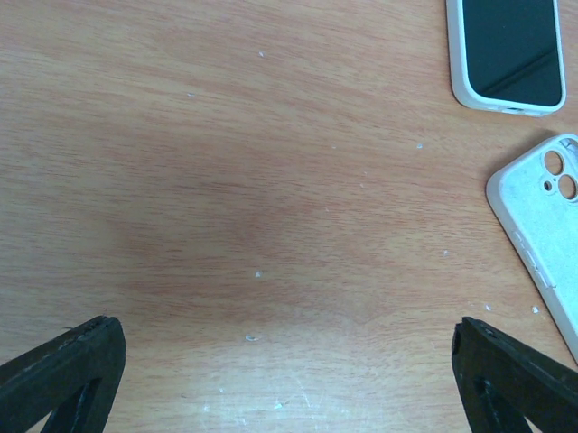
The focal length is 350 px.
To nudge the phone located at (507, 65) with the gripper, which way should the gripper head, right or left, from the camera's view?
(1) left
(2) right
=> (2)
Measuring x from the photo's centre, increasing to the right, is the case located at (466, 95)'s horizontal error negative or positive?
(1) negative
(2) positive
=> (2)
